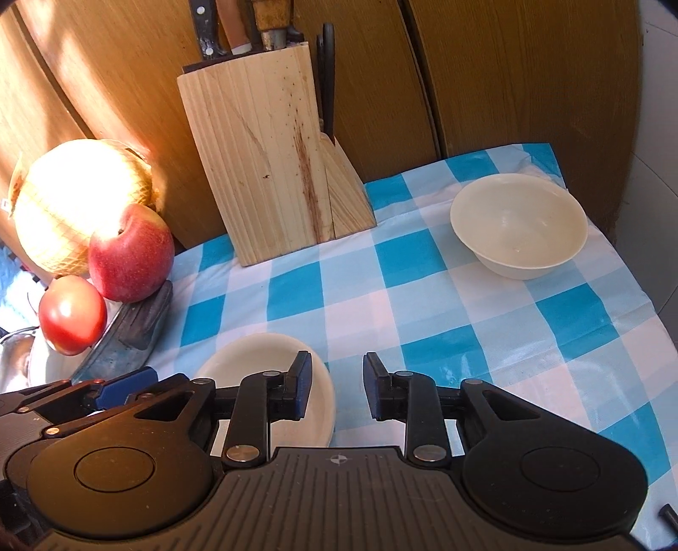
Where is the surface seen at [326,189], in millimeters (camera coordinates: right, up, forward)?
(-10, 91, 290)

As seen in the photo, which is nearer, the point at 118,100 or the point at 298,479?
the point at 298,479

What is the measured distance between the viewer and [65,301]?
19.0 cm

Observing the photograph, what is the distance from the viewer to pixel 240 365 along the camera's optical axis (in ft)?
0.605

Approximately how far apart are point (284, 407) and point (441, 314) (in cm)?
17.5

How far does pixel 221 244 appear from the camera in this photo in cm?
40.1

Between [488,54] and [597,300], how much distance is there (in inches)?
10.71

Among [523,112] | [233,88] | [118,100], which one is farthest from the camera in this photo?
[523,112]

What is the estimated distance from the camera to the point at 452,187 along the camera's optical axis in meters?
0.323

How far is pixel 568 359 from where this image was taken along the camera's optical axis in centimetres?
17.5

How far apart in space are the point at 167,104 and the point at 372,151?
0.242m

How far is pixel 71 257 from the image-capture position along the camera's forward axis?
225 millimetres

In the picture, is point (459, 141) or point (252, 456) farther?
point (459, 141)

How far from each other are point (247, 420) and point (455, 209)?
0.753 feet

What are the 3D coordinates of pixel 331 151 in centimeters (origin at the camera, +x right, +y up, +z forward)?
(-0.5, 11.8, 26.1)

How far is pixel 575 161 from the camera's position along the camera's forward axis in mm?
346

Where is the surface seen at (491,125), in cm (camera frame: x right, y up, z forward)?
(18.6, 19.4, 31.4)

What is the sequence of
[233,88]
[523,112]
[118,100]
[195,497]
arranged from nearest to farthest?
[195,497] → [233,88] → [118,100] → [523,112]

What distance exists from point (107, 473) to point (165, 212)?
404 millimetres

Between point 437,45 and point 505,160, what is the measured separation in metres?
0.159

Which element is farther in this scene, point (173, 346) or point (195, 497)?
point (173, 346)

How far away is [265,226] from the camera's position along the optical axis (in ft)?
1.030

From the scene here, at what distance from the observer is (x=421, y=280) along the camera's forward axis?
26.2 cm
